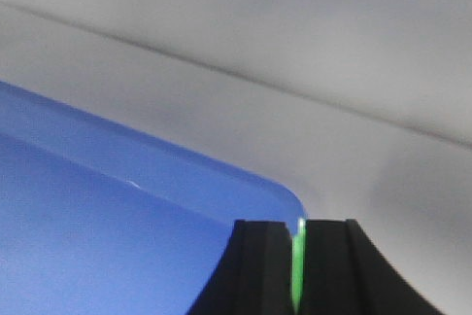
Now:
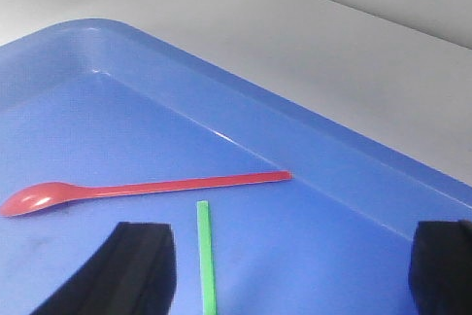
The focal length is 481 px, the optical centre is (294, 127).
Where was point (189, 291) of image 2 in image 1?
[20, 262]
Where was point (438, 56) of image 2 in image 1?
[256, 94]
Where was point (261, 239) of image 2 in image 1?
[86, 224]
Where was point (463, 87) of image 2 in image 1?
[271, 115]
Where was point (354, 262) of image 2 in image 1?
[160, 232]
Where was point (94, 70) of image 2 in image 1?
out of view
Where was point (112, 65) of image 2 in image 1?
out of view
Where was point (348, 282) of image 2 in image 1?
[152, 245]
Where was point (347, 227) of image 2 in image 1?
[158, 211]
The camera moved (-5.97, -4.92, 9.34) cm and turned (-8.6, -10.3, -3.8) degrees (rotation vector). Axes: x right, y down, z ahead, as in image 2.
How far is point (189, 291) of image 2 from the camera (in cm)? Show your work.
In image 1: (20, 262)
Lens distortion: small
Without the rotation = (20, 262) rotated by (8.6, 10.3, 3.8) degrees = (125, 165)
Shift in y = 165 - 291 = -126 px
Pixels from centre = 165 - 127 = 38 px
Depth = (focal length * move down - pixels from centre * move ahead) / shift = (481 * (-4.92) - 38 * 9.34) / (-126) = (-2366.52 - 354.92) / (-126) = -2721.44 / (-126) = 21.6 cm
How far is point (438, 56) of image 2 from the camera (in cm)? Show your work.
In image 1: (256, 94)
Lens distortion: small
Without the rotation = (256, 94) rotated by (8.6, 10.3, 3.8) degrees = (348, 20)
Shift in x = 348 - 438 = -90 px
Pixels from centre = 348 - 294 = 54 px
Depth = (focal length * move right - pixels from centre * move ahead) / shift = (481 * (-5.97) - 54 * 9.34) / (-90) = (-2871.57 - 504.36) / (-90) = -3375.93 / (-90) = 37.5 cm
